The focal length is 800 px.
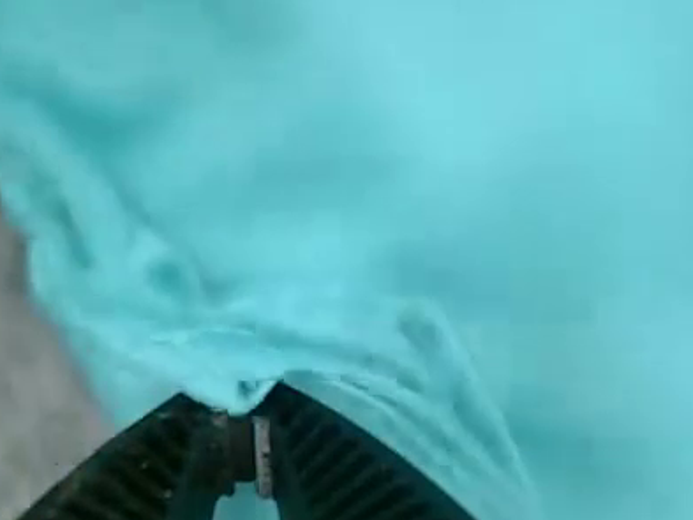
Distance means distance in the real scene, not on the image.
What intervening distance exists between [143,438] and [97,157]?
48 millimetres

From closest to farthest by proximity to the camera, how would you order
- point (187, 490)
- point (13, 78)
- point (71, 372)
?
point (187, 490) → point (13, 78) → point (71, 372)

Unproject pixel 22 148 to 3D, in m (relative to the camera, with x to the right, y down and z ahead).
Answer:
(-0.052, -0.018, 0.126)

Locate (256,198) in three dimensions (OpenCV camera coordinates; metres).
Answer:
(-0.015, -0.010, 0.134)

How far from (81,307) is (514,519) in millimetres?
87

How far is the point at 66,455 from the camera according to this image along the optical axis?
15.4 cm

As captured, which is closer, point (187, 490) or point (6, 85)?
point (187, 490)

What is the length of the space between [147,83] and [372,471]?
0.228 ft

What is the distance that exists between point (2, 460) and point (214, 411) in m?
0.059

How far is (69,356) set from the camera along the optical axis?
0.144 m

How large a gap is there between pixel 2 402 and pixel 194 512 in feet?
0.206

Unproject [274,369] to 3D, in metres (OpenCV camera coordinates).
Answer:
(-0.012, 0.019, 0.134)

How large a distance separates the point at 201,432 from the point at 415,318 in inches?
1.75

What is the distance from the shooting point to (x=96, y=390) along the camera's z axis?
0.477 feet

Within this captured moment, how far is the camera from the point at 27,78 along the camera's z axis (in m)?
0.124

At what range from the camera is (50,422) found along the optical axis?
0.150 metres

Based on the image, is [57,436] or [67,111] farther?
[57,436]

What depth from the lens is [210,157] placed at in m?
0.132

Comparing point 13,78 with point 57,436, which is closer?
point 13,78

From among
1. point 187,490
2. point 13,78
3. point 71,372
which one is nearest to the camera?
point 187,490

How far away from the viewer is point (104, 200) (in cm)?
13.0

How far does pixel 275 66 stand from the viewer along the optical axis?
127 millimetres

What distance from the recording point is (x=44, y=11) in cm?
12.1
